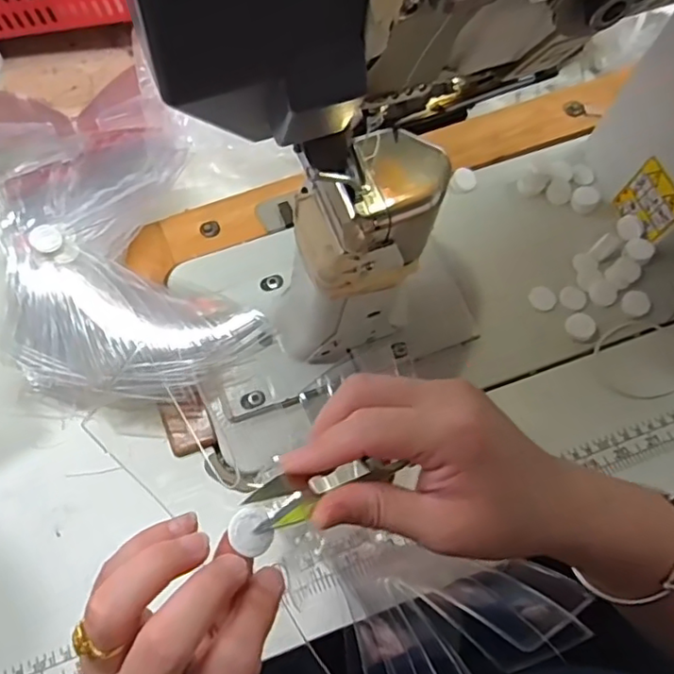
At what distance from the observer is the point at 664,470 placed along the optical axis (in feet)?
1.430

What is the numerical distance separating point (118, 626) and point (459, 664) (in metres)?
0.247

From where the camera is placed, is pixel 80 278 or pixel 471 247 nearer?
pixel 80 278

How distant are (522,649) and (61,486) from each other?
0.324 meters

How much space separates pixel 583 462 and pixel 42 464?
1.274 ft

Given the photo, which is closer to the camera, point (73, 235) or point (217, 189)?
point (73, 235)

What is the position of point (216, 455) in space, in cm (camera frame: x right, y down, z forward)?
(-8.8, 8.6, 43.1)

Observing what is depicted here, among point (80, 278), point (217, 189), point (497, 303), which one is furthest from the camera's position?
point (217, 189)

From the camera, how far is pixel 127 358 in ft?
1.343

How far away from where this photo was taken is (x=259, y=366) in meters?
0.444

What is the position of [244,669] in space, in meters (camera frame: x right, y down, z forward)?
(-0.034, 0.120, 0.211)

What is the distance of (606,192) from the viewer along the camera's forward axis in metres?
0.539

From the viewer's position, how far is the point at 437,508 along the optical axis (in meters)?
0.254

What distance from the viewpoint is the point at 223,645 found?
8.36 inches

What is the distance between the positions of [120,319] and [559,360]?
32.7 centimetres

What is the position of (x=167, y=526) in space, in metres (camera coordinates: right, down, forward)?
(-0.069, 0.077, 0.239)

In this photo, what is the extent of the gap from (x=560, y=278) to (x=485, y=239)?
0.216ft

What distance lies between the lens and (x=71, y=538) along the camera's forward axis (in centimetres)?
39.7

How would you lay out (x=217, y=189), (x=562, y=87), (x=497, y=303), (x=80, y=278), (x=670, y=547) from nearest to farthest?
(x=670, y=547) → (x=80, y=278) → (x=497, y=303) → (x=217, y=189) → (x=562, y=87)

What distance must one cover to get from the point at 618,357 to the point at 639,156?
0.163 m

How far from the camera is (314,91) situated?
6.91 inches

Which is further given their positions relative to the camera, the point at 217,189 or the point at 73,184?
the point at 217,189

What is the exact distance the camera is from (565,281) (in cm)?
49.8
